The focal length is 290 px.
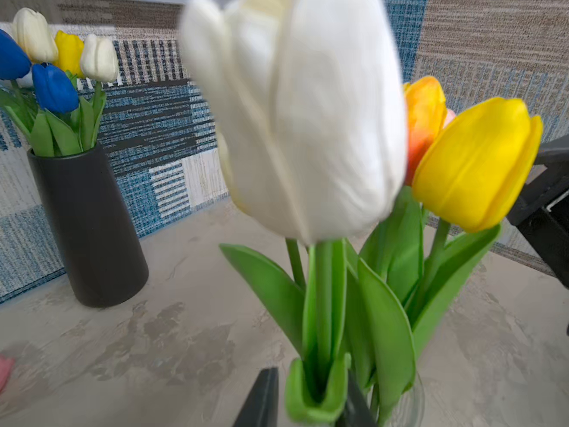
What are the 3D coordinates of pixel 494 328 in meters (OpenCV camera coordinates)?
(0.316, 0.160, 0.410)

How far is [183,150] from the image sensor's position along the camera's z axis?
2.082 feet

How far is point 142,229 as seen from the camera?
0.622 metres

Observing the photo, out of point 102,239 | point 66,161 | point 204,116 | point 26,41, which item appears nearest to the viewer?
point 26,41

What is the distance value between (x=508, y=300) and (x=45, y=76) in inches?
26.45

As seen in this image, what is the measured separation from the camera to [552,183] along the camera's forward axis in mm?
173

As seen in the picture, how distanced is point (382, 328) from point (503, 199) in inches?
2.67

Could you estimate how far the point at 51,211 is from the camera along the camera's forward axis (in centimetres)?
37.1

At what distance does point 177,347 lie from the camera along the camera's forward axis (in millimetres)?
394

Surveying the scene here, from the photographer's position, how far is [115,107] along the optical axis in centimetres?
51.5

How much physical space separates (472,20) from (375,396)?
60.7 cm

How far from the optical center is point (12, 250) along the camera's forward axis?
473 mm

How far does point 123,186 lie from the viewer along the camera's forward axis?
0.567 meters

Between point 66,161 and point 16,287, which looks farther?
point 16,287

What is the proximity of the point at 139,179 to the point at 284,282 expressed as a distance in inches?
21.42

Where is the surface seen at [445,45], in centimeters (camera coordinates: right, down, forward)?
(31.1, -30.1, 53.8)

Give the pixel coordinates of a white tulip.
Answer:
(301,101)

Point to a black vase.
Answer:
(90, 231)

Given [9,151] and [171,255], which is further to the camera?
[171,255]
